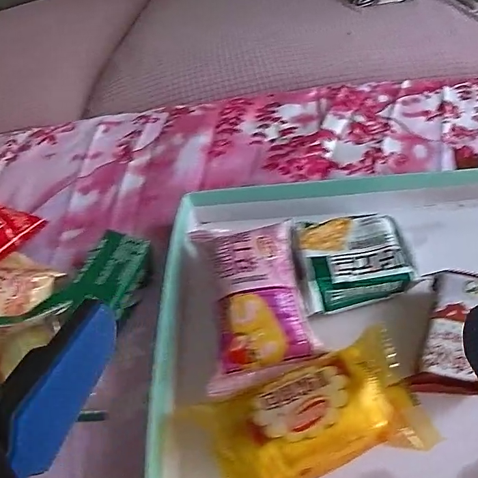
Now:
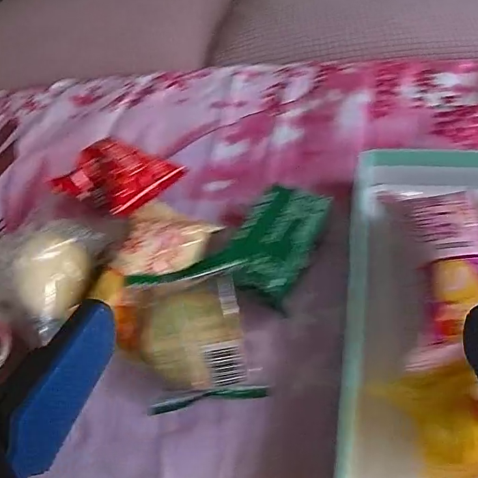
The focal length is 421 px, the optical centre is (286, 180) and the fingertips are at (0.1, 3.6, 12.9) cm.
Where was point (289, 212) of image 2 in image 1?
[115, 256]
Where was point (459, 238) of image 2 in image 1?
[254, 272]
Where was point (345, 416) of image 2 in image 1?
[154, 439]
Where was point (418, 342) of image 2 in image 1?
[217, 371]
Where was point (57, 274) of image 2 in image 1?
out of view
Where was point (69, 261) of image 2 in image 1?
out of view
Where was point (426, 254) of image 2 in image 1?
[223, 289]
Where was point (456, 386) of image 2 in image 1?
[243, 411]
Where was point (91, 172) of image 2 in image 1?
out of view
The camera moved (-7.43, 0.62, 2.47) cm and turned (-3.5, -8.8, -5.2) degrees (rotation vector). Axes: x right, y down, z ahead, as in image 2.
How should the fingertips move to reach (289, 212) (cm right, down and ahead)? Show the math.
In image 1: (115, 256)
Lens distortion: too large to triangulate
Depth ≈ 24.5 cm
Right of the camera = (x − centre x) × depth ÷ focal length = (289 − 286) × 24.5 ÷ 421 = 0.2 cm
Down from the camera = (y − centre y) × depth ÷ focal length = (212 − 180) × 24.5 ÷ 421 = 1.9 cm
Offset = (right, down, depth) − fingertips = (0.2, 1.9, 24.5) − (0.1, 3.6, 12.9) = (0.1, -1.7, 11.6) cm
Would closing now pinch that exact spot? no
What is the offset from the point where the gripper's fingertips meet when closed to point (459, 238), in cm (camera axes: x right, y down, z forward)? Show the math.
In image 1: (254, 272)
Lens distortion: too large to triangulate
Depth ≈ 20.0 cm
Right of the camera ≈ 8.8 cm
Down from the camera ≈ 3.0 cm
Offset = (right, down, depth) − fingertips = (8.8, 3.0, 20.0) − (0.1, 3.6, 12.9) = (8.7, -0.6, 7.1) cm
Would closing now pinch that exact spot? no
